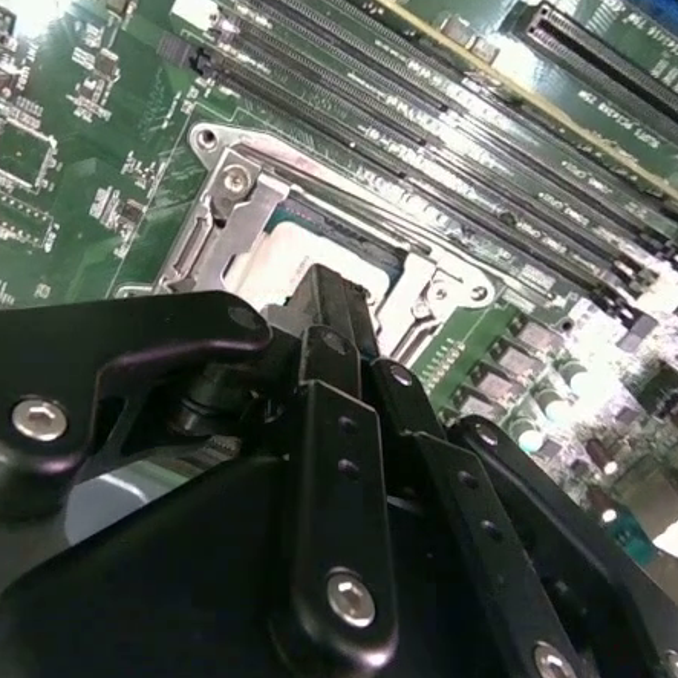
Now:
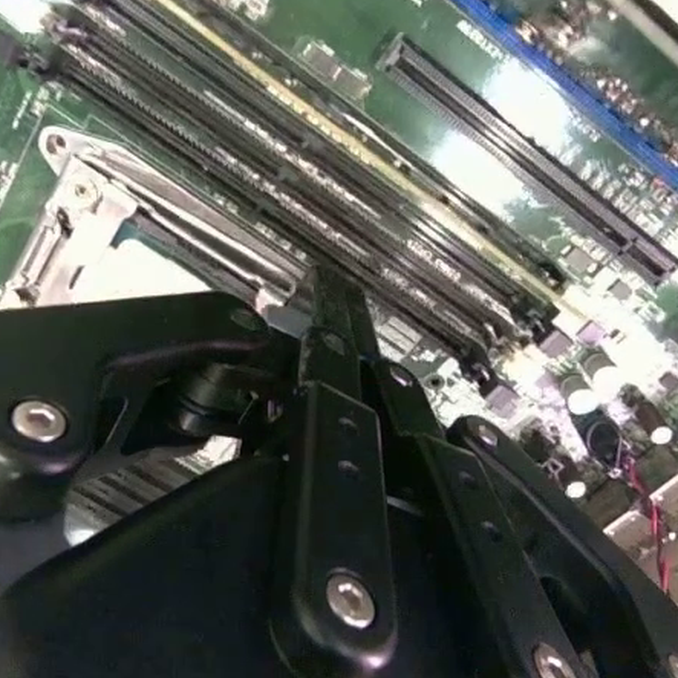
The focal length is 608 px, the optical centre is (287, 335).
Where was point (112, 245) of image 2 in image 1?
[265, 230]
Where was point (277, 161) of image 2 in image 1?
[419, 132]
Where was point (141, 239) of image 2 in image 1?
[294, 221]
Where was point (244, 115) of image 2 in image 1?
[386, 92]
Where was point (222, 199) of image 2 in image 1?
[367, 174]
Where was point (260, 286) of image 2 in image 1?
[407, 254]
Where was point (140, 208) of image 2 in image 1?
[292, 191]
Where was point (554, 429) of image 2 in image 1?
out of view
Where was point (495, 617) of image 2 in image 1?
on the gripper
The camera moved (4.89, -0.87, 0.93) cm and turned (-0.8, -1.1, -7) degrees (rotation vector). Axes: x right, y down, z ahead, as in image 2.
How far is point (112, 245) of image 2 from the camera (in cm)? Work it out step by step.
Match in image 1: (265, 230)
Lens distortion: small
With the camera's turn undone = (265, 230) rotated by (0.8, 1.1, 7) degrees = (290, 220)
Disparity in x = 290 - 112 = 178 px
Pixels from centre = 290 - 287 = 3 px
Depth = (focal length · move right - pixels from centre · move ahead) / disparity = (608 · 4.89 - 3 · 0.93) / 178 = (2973.12 - 2.79) / 178 = 2970.33 / 178 = 16.7 cm
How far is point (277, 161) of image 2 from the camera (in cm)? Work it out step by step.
Match in image 1: (419, 132)
Lens distortion: small
With the camera's turn undone = (419, 132) rotated by (0.8, 1.1, 7) degrees = (456, 140)
Disparity in x = 456 - 277 = 179 px
Pixels from centre = 456 - 287 = 169 px
Depth = (focal length · move right - pixels from centre · move ahead) / disparity = (608 · 4.89 - 169 · 0.93) / 179 = (2973.12 - 157.17) / 179 = 2815.95 / 179 = 15.7 cm
